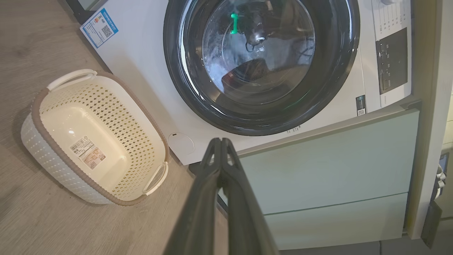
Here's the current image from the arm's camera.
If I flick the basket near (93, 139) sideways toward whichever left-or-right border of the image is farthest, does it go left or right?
Right
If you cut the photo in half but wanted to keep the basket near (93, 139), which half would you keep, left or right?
Left
